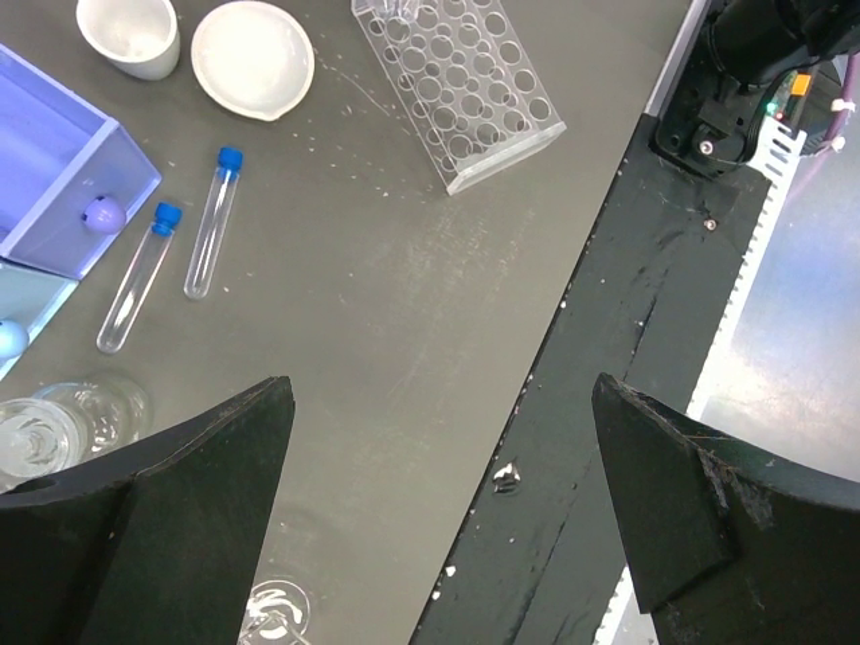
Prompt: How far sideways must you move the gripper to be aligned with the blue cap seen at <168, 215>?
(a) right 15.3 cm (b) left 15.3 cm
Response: b

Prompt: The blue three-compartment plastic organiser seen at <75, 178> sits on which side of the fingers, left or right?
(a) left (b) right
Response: a

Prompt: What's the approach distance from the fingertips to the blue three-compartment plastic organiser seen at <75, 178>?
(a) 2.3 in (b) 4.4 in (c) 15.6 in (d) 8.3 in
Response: b

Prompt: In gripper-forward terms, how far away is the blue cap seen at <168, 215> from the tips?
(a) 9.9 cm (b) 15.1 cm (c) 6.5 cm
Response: b

